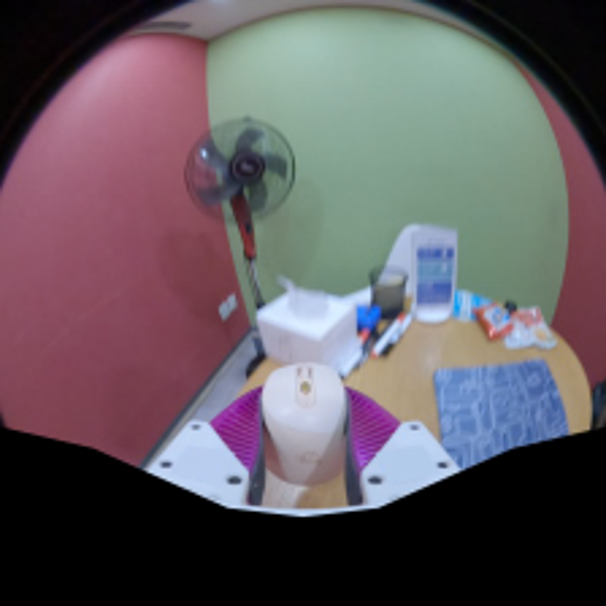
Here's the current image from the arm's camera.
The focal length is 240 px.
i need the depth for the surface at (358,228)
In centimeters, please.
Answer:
120.9 centimeters
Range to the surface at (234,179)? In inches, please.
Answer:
29.3 inches
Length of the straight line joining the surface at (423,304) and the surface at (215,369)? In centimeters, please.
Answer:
133.4 centimeters
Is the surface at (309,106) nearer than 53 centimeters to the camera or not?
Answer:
no
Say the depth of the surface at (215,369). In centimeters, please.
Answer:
142.4 centimeters
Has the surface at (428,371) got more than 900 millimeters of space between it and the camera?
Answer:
no
